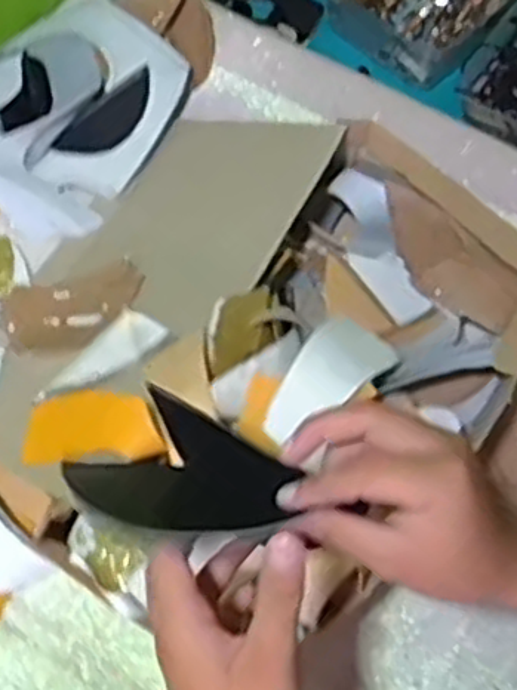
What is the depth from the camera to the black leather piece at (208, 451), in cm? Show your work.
Edge pixels: (62, 465), (303, 475)
Physical size parallel to the image plane ~ 11.2 cm
Apparent size = sqrt((303 - 62)**2 + (475 - 465)**2) = 241 px
Focal length ~ 920 px
Distance = focal length * physical size / apparent size = 920 * 11.2 / 241 = 42.8 cm
